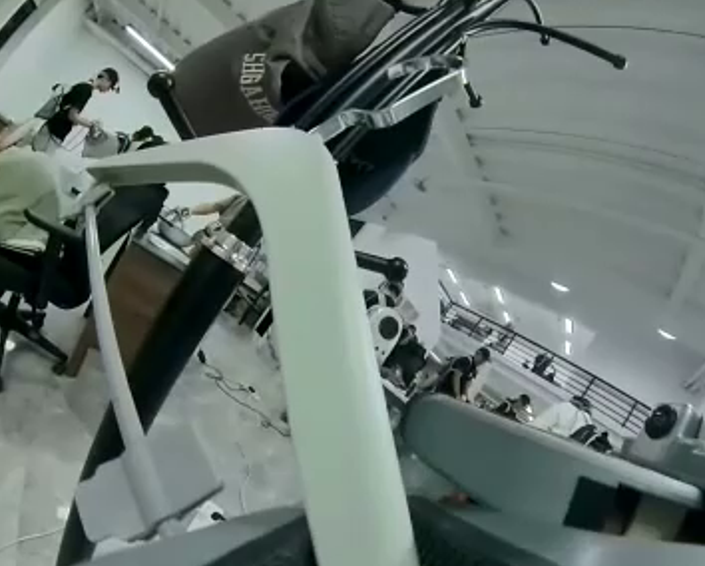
**Question:** Distance from camera to the point at <277, 270>: does it exceed 70mm? Return a boolean.
**Answer:** True

**Question:** How much depth separates the point at <291, 297> from the point at <568, 280>, in millimeters? A rough figure will do.
**Answer:** 2805mm.

**Question:** Which has the larger distance to the camera, the point at <220, 256> or the point at <520, 198>?
**Answer:** The point at <520, 198>.

**Question:** Camera-to-point at <435, 421> range, in millimeters? A rough figure will do.
**Answer:** 95mm.

